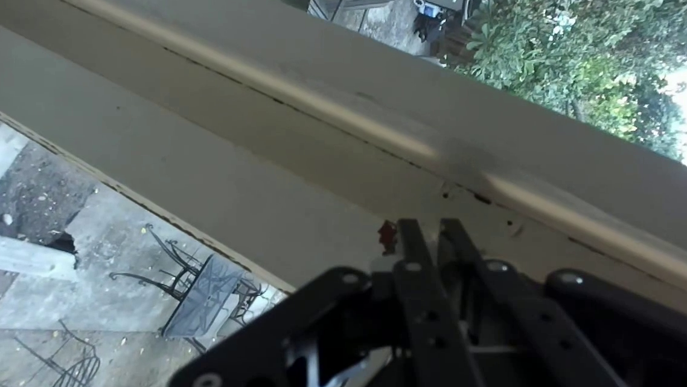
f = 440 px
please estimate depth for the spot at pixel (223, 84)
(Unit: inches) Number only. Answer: 9.1
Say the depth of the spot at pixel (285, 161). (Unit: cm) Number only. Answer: 21.1
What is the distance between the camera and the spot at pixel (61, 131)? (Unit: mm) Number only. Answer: 231
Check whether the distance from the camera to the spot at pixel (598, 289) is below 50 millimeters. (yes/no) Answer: no
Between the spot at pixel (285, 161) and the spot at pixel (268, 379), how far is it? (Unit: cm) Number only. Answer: 13.6
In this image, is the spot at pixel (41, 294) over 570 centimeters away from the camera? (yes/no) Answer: no
